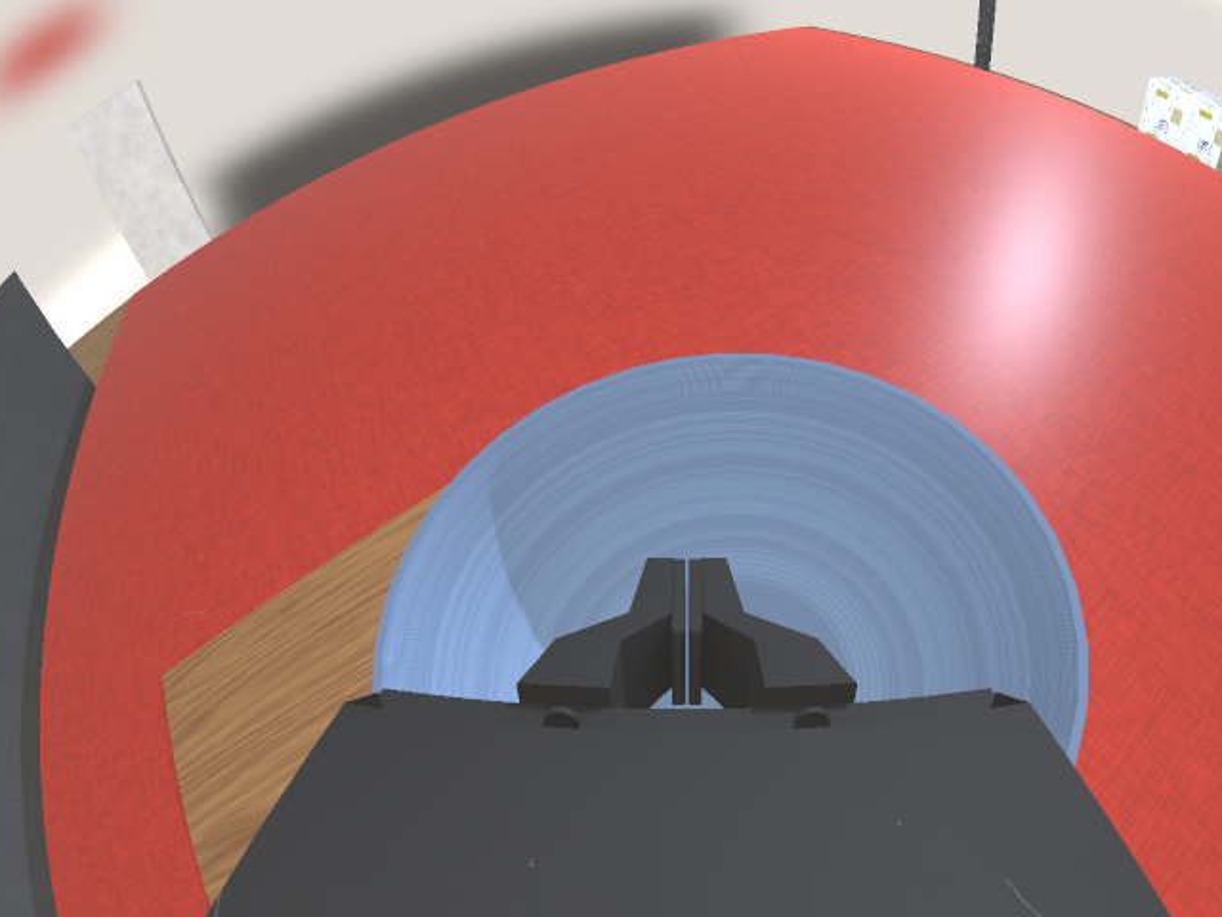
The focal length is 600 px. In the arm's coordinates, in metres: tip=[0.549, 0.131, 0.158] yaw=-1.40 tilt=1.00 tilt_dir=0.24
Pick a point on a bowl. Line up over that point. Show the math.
Bowl: at (760, 488)
Going straight down, the gripper lands at: (710, 693)
Error right in the picture ≈ 0.021 m
Error up in the picture ≈ 0.071 m
Picture right, in the arm's axes = (cos(yaw), sin(yaw)) = (cos(-1.40), sin(-1.40)) = (0.170, -0.985)
Picture up, in the arm's axes = (-sin(yaw), cos(yaw)) = (0.985, 0.170)
Move = error right × picture right + error up × picture up = 0.021 × (0.170, -0.985) + 0.071 × (0.985, 0.170) = (0.074, -0.009) m
Target = tip + move = (0.549, 0.131) + (0.074, -0.009) = (0.623, 0.122) m
Length of the move = √(0.074² + (-0.009)²) = 0.075 m
Lined up before moving (within 0.02 m)? 0.075 ≥ 0.02, so no
